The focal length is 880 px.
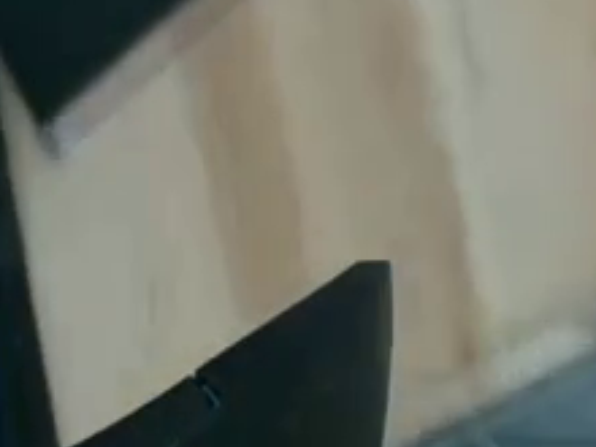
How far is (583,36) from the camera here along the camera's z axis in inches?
8.02

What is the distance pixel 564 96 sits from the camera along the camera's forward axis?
0.679 ft

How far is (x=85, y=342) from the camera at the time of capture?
0.281 metres

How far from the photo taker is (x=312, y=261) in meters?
0.243

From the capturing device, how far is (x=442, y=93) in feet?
0.732

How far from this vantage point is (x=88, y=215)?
0.279 m

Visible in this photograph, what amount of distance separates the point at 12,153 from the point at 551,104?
0.167 m

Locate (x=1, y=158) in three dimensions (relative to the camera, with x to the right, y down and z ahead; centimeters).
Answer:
(-8.5, -2.0, 28.7)

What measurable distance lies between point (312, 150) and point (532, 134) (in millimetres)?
61

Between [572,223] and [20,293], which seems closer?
[572,223]

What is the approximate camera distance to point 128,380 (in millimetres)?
274

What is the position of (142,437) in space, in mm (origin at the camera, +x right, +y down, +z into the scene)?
(-11, 16, 70)

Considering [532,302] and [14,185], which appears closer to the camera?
[532,302]

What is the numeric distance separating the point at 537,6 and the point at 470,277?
7.0 centimetres

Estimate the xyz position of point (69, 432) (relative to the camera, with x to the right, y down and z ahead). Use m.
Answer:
(-0.064, 0.061, 0.284)

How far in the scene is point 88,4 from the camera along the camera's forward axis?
27.7 cm

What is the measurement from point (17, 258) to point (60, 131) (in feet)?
0.135

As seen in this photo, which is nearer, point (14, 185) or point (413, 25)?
point (413, 25)

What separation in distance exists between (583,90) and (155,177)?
126 millimetres

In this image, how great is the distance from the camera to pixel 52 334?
0.941 ft
